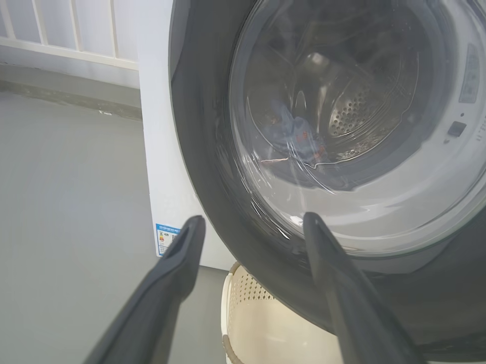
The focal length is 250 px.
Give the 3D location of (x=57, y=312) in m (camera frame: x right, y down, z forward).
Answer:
(-0.357, 0.252, 0.490)

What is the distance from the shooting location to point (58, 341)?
0.450 metres

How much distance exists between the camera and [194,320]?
0.512m

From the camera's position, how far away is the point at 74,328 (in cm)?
47.1

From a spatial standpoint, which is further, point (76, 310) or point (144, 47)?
point (76, 310)

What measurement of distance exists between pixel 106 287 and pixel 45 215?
30.0cm

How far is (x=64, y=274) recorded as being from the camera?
0.556m

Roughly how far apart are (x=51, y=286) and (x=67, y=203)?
0.268 metres

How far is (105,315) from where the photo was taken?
0.497m

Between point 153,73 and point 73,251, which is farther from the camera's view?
point 73,251

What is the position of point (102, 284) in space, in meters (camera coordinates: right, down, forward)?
(-0.300, 0.220, 0.551)

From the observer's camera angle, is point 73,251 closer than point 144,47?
No

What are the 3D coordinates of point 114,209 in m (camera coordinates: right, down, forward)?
(-0.367, 0.079, 0.734)

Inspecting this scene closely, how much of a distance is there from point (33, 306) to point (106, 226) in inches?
8.94

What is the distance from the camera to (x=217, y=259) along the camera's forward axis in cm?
57.1

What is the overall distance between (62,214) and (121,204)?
0.468 feet

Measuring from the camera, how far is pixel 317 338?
0.509 meters

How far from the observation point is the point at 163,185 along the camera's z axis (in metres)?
0.472

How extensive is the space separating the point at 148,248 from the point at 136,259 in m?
0.040

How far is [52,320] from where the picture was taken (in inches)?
18.75

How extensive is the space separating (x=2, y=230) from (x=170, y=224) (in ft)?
1.455
